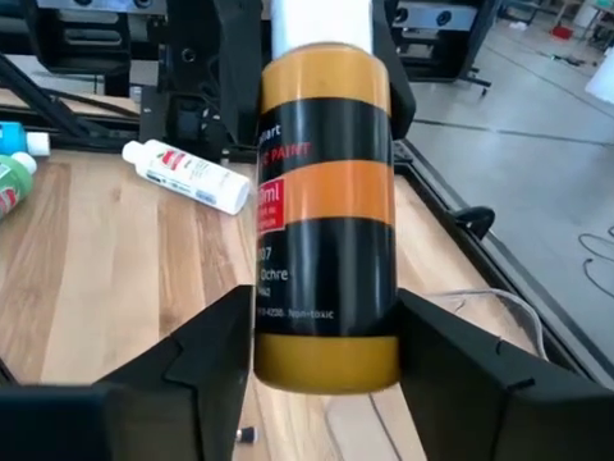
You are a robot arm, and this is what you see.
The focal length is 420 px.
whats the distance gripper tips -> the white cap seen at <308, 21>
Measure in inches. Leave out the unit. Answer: 2.8
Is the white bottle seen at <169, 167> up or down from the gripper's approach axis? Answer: down
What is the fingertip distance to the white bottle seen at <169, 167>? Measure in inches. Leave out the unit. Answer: 16.8
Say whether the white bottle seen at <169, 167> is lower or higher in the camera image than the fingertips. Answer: higher
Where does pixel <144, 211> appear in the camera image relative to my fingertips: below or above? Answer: above
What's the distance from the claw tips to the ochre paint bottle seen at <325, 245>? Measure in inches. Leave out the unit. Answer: 0.9
